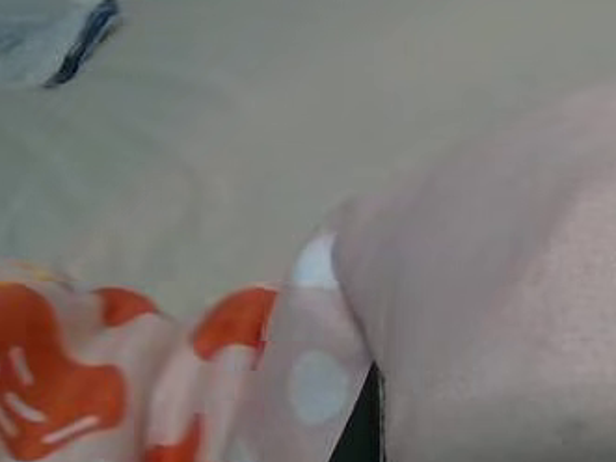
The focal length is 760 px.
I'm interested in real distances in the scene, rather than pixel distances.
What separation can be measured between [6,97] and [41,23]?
0.21 metres

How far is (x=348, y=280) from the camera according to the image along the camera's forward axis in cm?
11.2

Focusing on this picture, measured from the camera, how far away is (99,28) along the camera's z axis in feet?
3.24

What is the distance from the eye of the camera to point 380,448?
7.6 cm

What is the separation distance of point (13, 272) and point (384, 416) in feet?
0.45

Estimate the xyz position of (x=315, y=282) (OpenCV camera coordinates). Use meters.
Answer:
(0.001, 0.008, 0.119)

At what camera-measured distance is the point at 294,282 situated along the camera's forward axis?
0.404ft

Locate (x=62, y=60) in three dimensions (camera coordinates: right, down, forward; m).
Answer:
(-0.291, -0.203, 0.940)

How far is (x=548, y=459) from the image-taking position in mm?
71

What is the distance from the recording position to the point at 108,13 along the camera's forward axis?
99.9cm

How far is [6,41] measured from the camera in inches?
41.38

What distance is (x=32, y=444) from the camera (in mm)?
160

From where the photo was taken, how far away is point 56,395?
17.1 cm

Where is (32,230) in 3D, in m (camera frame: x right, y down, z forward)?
(-0.231, -0.001, 0.665)
